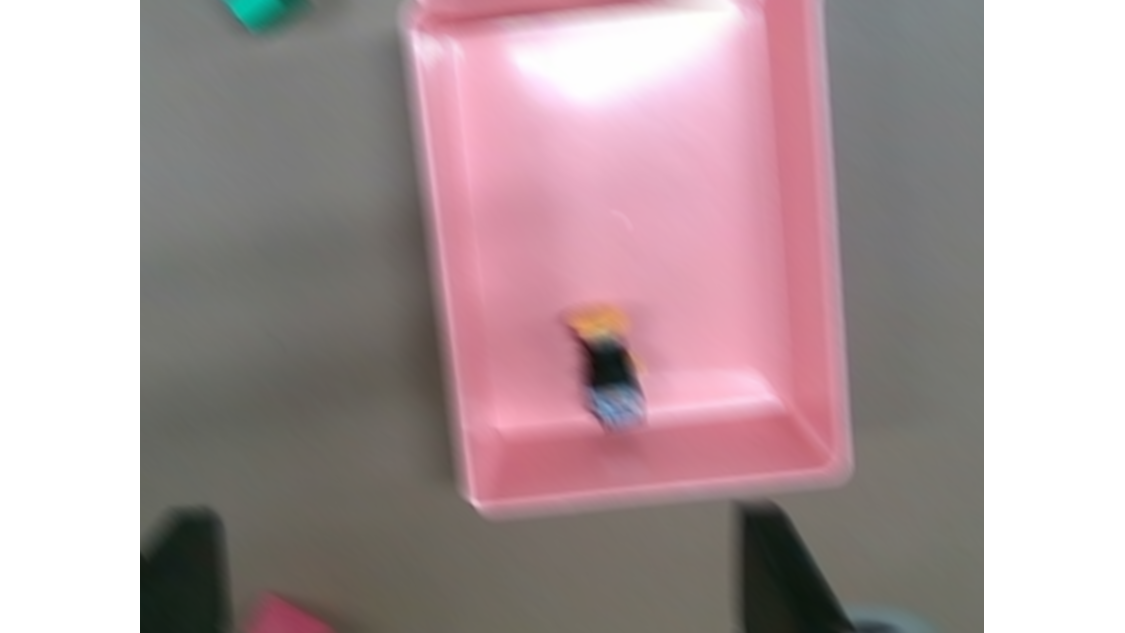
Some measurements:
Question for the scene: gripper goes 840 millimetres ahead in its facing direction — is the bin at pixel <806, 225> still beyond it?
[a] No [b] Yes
[a]
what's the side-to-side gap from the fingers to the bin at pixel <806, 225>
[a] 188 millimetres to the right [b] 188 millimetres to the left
[a]
